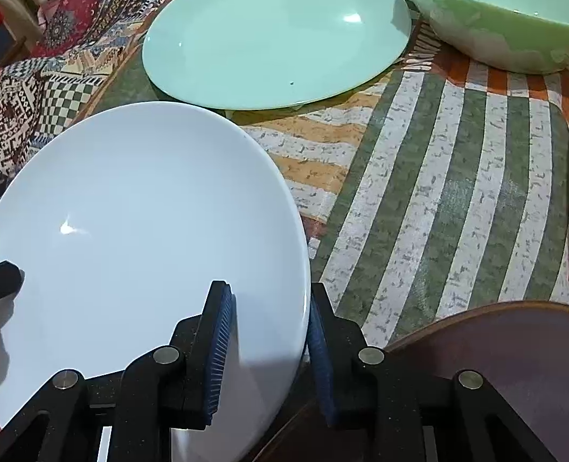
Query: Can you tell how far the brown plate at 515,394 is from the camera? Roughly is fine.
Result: Approximately 9 centimetres.
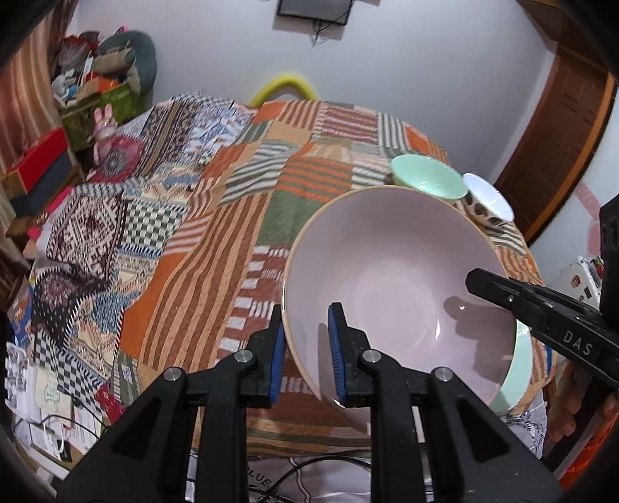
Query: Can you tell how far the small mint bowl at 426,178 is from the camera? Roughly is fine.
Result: Approximately 39 centimetres.
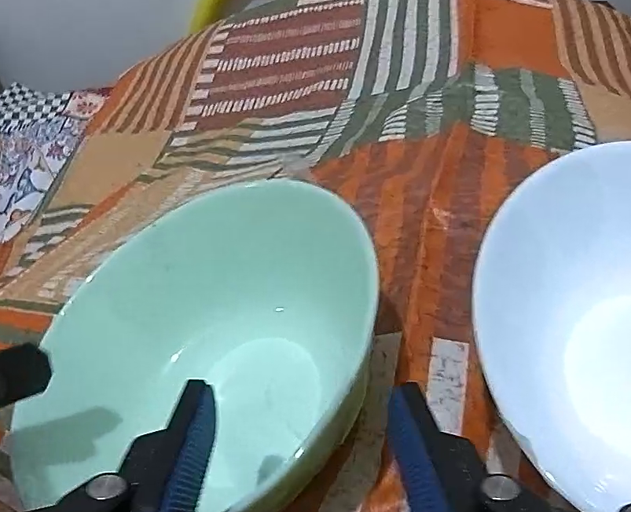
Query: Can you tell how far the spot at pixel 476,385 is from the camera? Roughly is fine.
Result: Approximately 16 centimetres.
